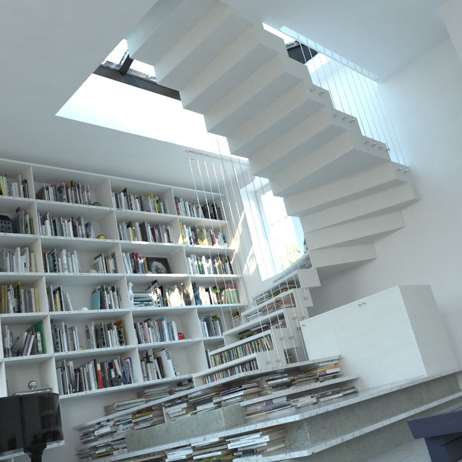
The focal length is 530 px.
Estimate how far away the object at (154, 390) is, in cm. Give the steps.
Edge pixels: (137, 393), (168, 388)
True size ≈ 31.9 cm
Apparent size = √((168 − 137)² + (393 − 388)²) = 31 px
Distance = focal length × true size / apparent size = 530 × 31.9 / 31 = 545.4 cm
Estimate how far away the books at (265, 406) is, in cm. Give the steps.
Edge pixels: (246, 407), (289, 404)
True size ≈ 27.8 cm
Apparent size = √((289 − 246)² + (407 − 404)²) = 43 px
Distance = focal length × true size / apparent size = 530 × 27.8 / 43 = 342.7 cm
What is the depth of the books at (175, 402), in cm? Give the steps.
Edge pixels: (164, 407), (188, 400)
True size ≈ 18.5 cm
Apparent size = √((188 − 164)² + (407 − 400)²) = 25 px
Distance = focal length × true size / apparent size = 530 × 18.5 / 25 = 392.2 cm
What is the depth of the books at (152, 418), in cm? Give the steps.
Edge pixels: (137, 422), (163, 416)
True size ≈ 21.6 cm
Apparent size = √((163 − 137)² + (422 − 416)²) = 27 px
Distance = focal length × true size / apparent size = 530 × 21.6 / 27 = 424.0 cm
